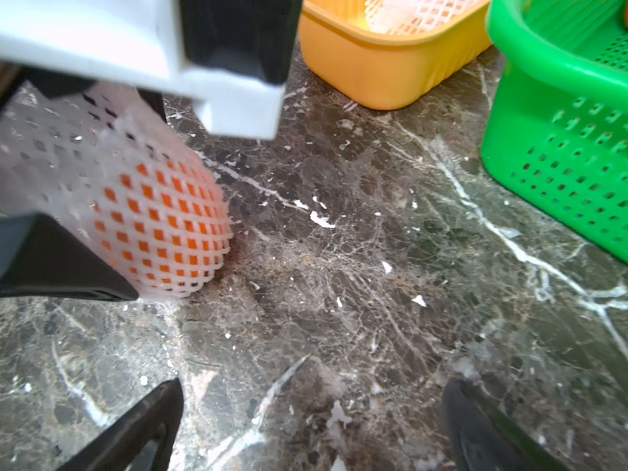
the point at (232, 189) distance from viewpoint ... 0.220 m
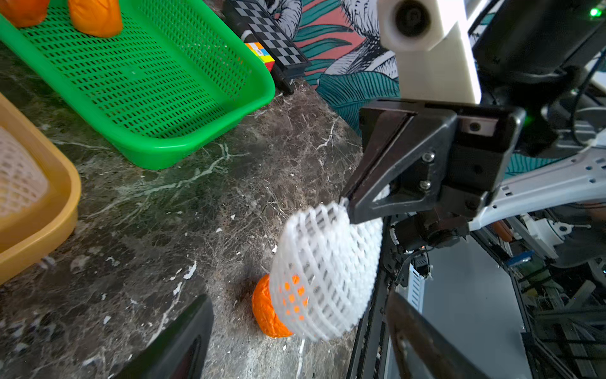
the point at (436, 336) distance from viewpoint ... 0.067 m
